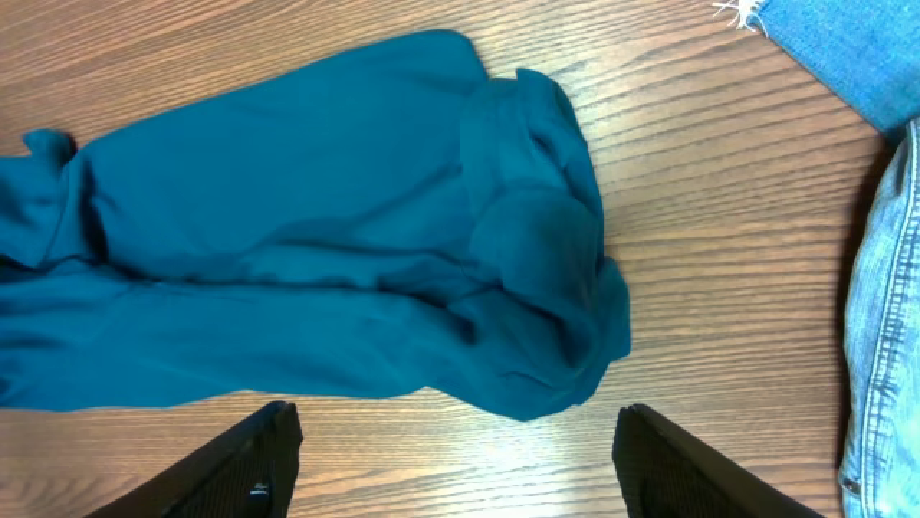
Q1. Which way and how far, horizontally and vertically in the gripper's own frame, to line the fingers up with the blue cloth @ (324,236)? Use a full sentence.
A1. The alignment correction needed for the blue cloth @ (324,236) in the gripper's frame is 10.2 centimetres to the left and 6.3 centimetres down.

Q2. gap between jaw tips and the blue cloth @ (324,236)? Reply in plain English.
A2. Straight-line range from the fingertips to the blue cloth @ (324,236): 28.5 centimetres.

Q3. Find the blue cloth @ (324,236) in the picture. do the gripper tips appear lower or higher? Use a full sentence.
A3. In the picture, the gripper tips appear lower than the blue cloth @ (324,236).

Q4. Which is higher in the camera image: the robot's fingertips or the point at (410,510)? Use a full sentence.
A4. The robot's fingertips are higher in the camera image.

